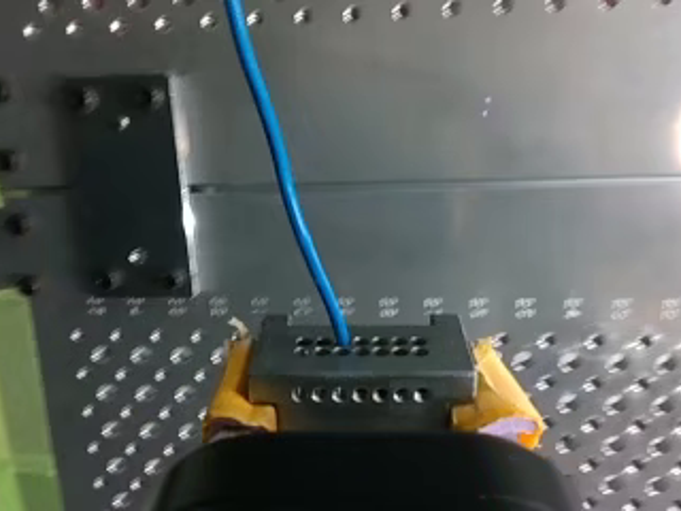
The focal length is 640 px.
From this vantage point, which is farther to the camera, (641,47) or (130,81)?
(130,81)

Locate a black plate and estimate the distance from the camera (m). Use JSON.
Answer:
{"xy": [128, 179], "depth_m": 0.288}

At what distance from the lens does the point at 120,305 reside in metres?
0.306

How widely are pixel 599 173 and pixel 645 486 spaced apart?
14.6 centimetres

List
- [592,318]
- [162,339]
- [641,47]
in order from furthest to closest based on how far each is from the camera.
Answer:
[162,339] > [592,318] > [641,47]

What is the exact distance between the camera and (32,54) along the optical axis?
0.285 m

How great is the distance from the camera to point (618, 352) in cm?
27.9

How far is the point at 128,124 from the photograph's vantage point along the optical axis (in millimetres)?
282

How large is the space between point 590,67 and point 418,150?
0.074 meters

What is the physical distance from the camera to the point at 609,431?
28.6 centimetres

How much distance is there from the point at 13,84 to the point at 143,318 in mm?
118

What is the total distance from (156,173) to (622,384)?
0.226 meters

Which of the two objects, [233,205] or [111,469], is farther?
[111,469]

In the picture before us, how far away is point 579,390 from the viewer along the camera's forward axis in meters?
0.284

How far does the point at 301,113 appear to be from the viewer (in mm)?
275

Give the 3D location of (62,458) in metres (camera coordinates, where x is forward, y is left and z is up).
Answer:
(0.329, 0.142, -0.104)

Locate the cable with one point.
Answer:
(279,171)

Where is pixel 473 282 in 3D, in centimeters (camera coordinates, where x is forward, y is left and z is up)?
(28.1, -5.9, -1.2)

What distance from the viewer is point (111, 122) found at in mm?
282
